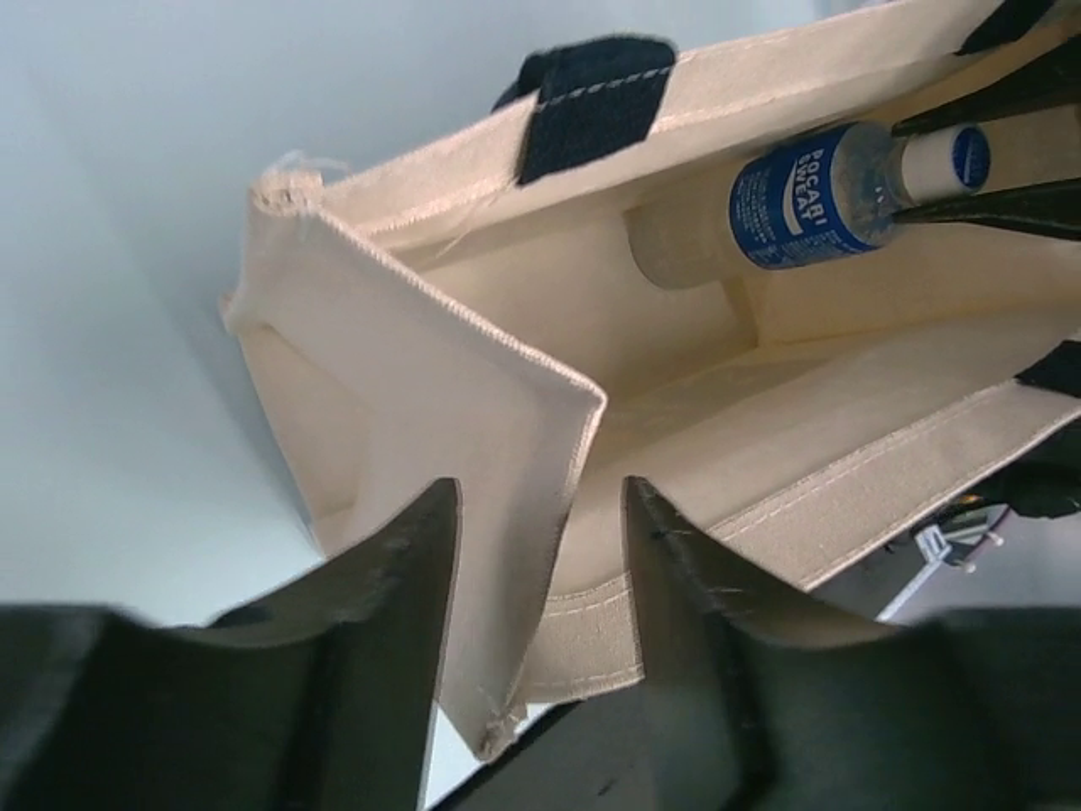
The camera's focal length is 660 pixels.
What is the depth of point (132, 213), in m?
0.321
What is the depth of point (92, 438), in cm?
31.1
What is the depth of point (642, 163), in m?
0.197
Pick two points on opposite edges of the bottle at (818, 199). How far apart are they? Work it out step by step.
Actual size ≈ 20.8 cm
Endpoints: (635, 261), (989, 143)
Size in pixels = √((989 − 635)² + (261 − 143)²) = 373 px
